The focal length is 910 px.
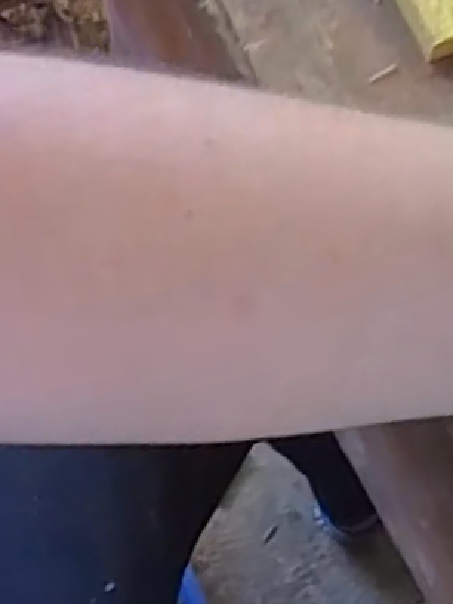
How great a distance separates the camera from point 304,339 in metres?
0.18

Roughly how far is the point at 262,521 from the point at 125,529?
1.807ft

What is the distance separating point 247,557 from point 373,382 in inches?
29.40

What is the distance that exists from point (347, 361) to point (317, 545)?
0.75m

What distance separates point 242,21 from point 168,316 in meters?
0.13

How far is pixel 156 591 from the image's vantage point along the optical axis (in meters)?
0.38

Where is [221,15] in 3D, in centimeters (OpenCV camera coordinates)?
(-0.1, -8.6, 27.6)

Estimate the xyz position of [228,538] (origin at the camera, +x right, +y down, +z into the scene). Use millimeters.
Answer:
(2, 237, 908)

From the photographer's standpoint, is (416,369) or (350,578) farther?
(350,578)

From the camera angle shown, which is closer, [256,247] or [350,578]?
[256,247]

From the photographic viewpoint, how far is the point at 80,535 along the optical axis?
0.37 meters

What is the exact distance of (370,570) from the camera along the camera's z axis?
34.81 inches

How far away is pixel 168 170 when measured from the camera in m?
0.18

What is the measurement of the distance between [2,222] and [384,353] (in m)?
0.08

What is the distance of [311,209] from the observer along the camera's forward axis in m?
0.18

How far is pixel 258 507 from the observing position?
2.989 feet

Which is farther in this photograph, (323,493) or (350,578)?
(350,578)

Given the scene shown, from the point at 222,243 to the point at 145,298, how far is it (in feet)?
0.06

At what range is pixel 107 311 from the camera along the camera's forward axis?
0.18 meters

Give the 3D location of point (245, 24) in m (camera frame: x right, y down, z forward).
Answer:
(0.006, -0.083, 0.275)

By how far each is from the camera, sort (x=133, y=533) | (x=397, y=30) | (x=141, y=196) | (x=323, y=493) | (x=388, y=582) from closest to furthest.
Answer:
1. (x=141, y=196)
2. (x=397, y=30)
3. (x=133, y=533)
4. (x=323, y=493)
5. (x=388, y=582)

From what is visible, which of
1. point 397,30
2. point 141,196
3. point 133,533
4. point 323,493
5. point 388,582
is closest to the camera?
point 141,196

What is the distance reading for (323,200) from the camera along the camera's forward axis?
0.18 meters
